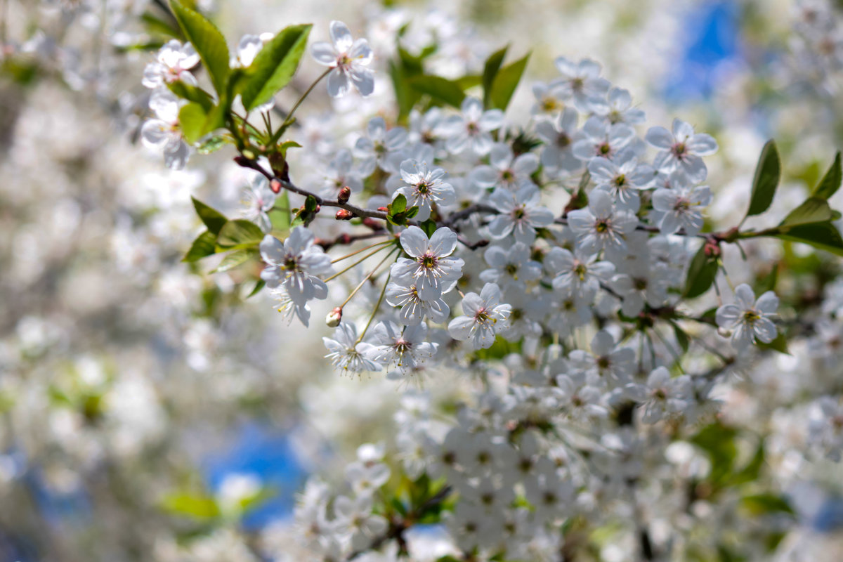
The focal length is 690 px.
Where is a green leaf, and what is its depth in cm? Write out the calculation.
Pixel: (274, 66)
Edges: (244, 106), (307, 24)
Size in pixels = sqrt((307 - 244)^2 + (106 - 24)^2) = 103 px
True size ≈ 3.6 cm
Depth = focal length * true size / size in pixels = 690 * 3.6 / 103 = 24.1 cm
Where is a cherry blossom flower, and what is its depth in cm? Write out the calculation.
Pixel: (296, 265)
Edges: (267, 234), (324, 296)
Size in pixels = sqrt((324 - 267)^2 + (296 - 234)^2) = 84 px
True size ≈ 2.9 cm
Depth = focal length * true size / size in pixels = 690 * 2.9 / 84 = 23.8 cm
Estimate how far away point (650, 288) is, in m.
0.278
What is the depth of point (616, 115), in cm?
29.1
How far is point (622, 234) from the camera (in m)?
0.269
